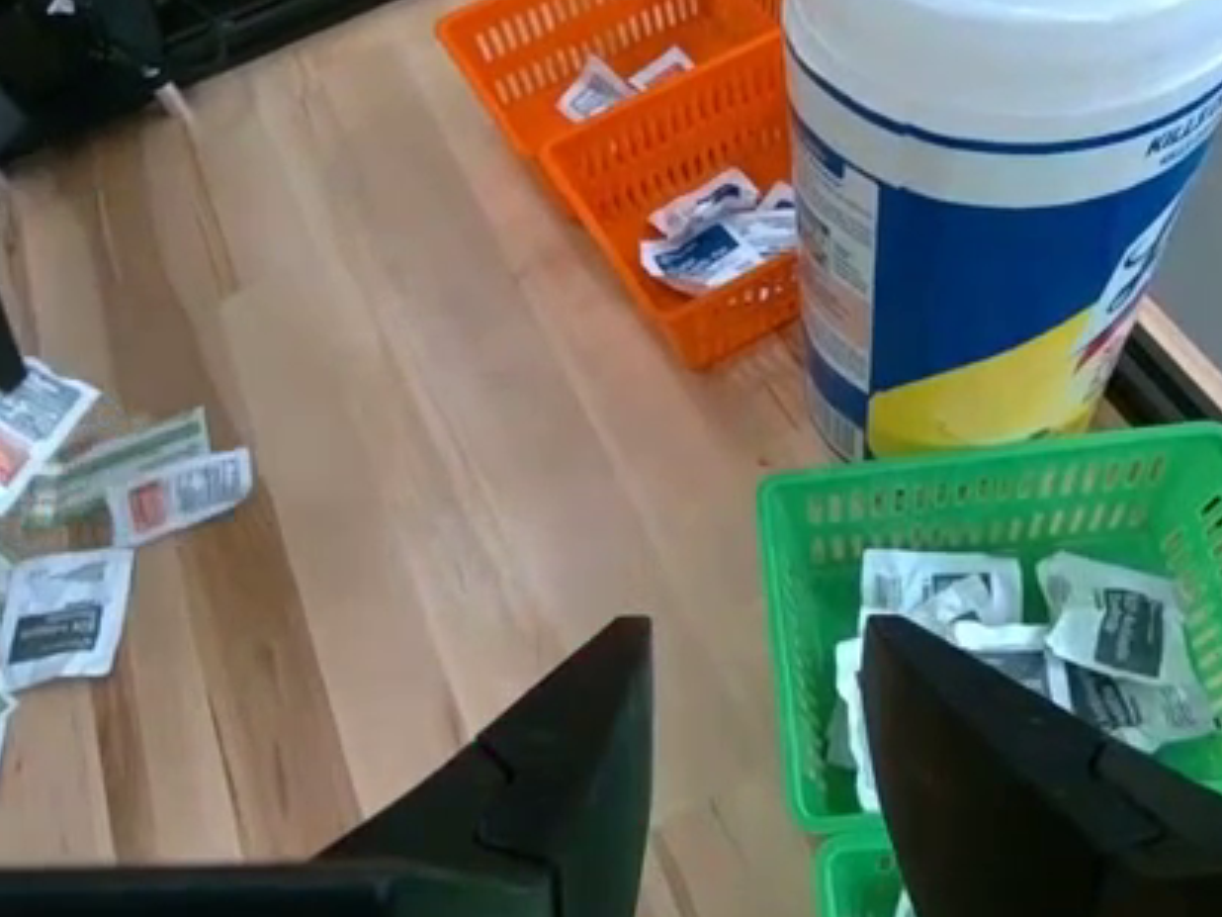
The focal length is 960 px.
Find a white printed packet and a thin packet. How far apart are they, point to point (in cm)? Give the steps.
White printed packet: pixel (176, 497), depth ~ 40.9 cm
Thin packet: pixel (63, 615), depth ~ 38.6 cm
Offset in the image plane ~ 5.9 cm
Depth offset = 40.9 - 38.6 = 2.3 cm
Distance = sqrt(offset in the image plane**2 + depth offset**2) = sqrt(5.9**2 + 2.3**2) = 6.3 cm
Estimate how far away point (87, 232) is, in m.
0.499
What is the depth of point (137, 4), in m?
0.538
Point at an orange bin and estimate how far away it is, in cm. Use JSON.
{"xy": [704, 126], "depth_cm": 43.1}
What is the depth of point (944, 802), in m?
0.080
